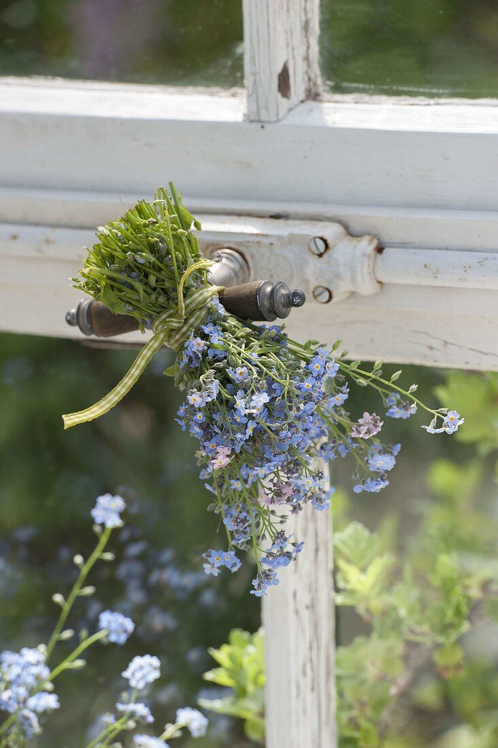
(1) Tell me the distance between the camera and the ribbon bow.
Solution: 55.3 centimeters, roughly.
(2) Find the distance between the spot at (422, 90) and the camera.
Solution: The depth is 62.3 centimeters.
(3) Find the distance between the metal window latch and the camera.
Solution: Around 55.8 centimeters.
